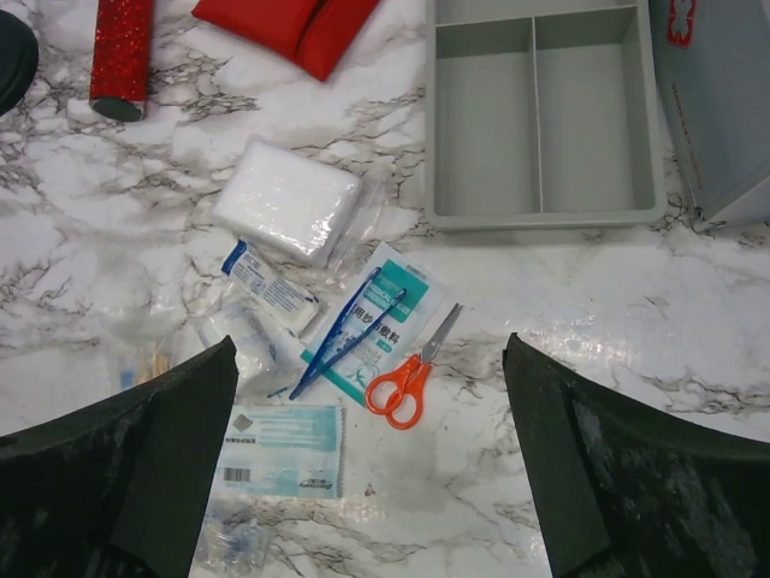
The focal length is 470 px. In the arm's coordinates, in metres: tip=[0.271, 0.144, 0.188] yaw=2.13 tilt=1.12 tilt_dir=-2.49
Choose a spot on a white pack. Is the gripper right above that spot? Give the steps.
White pack: at (286, 200)
Where the gripper would land: (426, 383)
Error right in the image ~ -0.092 m
Error up in the image ~ 0.126 m
Image right, in the arm's axes = (cos(yaw), sin(yaw)) = (cos(2.13), sin(2.13)) = (-0.531, 0.848)
Image up, in the arm's axes = (-sin(yaw), cos(yaw)) = (-0.848, -0.531)
Move = error right * image right + error up * image up = -0.092 * (-0.531, 0.848) + 0.126 * (-0.848, -0.531) = (-0.058, -0.145) m
Goal = tip + move = (0.271, 0.144) + (-0.058, -0.145) = (0.213, -0.001) m
Distance to move = sqrt((-0.058)**2 + (-0.145)**2) = 0.156 m
Lined up (within 0.02 m)? 0.156 >= 0.02, so no
